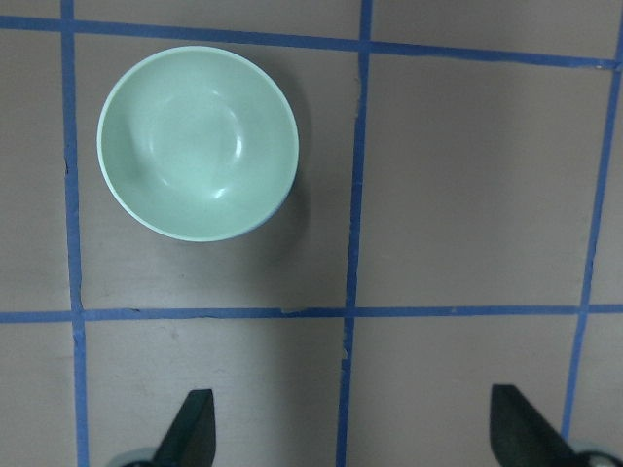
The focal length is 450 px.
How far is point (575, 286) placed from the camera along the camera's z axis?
0.452 metres

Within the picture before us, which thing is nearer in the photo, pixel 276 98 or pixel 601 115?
pixel 276 98

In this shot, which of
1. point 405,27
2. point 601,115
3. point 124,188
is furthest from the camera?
point 601,115

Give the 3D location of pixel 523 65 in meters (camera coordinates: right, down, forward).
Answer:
(0.190, -0.154, 0.410)

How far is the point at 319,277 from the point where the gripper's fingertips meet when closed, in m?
0.257

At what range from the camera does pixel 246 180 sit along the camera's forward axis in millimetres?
376

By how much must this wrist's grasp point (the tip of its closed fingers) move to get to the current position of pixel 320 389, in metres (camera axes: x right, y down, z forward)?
(-0.006, 0.091, 0.273)

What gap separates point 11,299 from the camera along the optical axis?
1.260 ft

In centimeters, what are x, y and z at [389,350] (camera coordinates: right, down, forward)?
(7.3, 11.2, 43.6)

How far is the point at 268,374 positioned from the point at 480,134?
0.974ft

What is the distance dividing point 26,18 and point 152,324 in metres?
0.267

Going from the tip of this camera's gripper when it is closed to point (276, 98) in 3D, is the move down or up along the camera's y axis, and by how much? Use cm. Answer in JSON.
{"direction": "up", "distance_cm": 15.9}

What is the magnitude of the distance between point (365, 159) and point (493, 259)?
159mm

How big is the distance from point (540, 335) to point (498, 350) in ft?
0.152

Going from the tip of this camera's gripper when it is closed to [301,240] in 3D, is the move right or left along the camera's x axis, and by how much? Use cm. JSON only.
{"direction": "left", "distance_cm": 2.4}

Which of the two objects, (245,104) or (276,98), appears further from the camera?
(245,104)

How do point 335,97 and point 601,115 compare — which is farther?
point 601,115

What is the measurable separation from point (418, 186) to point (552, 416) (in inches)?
11.32

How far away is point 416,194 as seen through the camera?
0.416 m

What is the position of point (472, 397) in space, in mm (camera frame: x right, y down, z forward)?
(160, 164, 456)

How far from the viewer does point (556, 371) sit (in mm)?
464

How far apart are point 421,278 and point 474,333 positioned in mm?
81

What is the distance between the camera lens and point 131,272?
15.50 inches

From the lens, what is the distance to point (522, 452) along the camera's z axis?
0.123 meters

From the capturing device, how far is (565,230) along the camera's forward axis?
44.1cm

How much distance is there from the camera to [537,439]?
0.114m

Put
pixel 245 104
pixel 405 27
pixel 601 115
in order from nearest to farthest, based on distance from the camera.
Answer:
pixel 245 104, pixel 405 27, pixel 601 115
